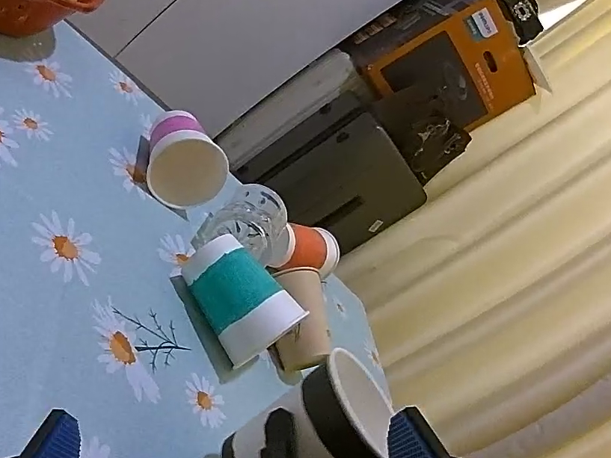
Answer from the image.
is the teal-banded cup @ x=244, y=305 down or up from the pink-based cup @ x=187, y=166 in the photo? one word answer
Answer:
down
Is the teal-banded cup @ x=244, y=305 narrow enough to fit between gripper fingers opened all the way to 1 inch? True or false?
Answer:
false
Assuming the camera doesn't move, which way should the pink-based cup @ x=187, y=166 be pushed sideways so it sits in the horizontal centre of the image?
Answer:
right
